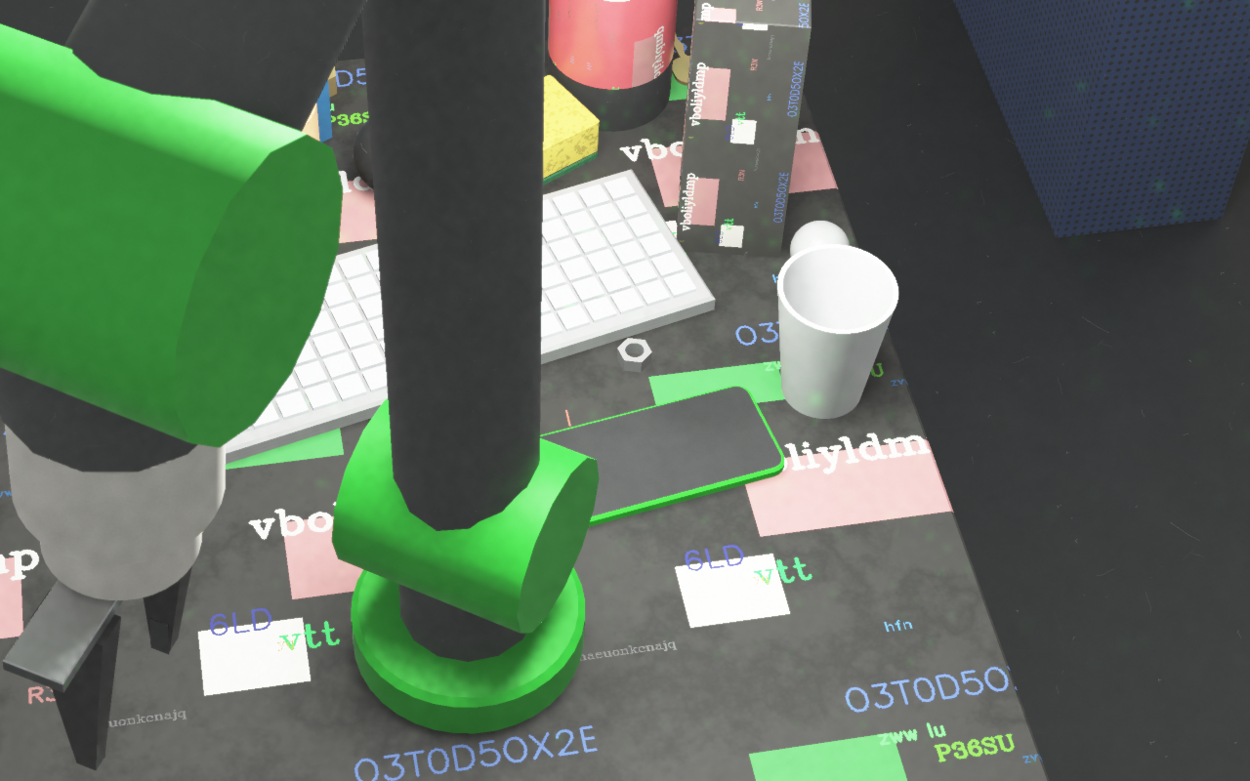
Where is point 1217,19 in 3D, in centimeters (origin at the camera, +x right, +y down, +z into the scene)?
(66.6, -41.8, 263.4)

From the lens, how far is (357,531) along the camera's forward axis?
48.67 inches

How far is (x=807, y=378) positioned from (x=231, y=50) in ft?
2.53

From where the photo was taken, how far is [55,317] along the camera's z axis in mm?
687

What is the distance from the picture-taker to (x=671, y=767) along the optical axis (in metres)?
1.31

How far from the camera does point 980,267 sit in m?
2.84

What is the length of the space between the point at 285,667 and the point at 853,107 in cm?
181.4

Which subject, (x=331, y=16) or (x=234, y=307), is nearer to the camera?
(x=234, y=307)

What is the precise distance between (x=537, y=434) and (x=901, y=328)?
161.3cm

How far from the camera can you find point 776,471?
1.44 m

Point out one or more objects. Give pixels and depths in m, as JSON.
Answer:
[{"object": "cup", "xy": [838, 302], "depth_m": 1.475}, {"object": "nut", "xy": [634, 349], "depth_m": 1.505}]

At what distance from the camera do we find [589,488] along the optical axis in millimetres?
1271

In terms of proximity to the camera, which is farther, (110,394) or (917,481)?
(917,481)

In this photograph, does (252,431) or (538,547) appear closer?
(538,547)

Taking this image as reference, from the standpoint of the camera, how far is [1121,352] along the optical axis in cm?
275.8

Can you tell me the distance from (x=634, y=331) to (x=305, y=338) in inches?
29.87

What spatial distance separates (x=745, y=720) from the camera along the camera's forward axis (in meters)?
1.33

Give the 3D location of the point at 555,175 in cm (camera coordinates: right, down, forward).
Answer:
(-4.8, -14.7, 160.2)
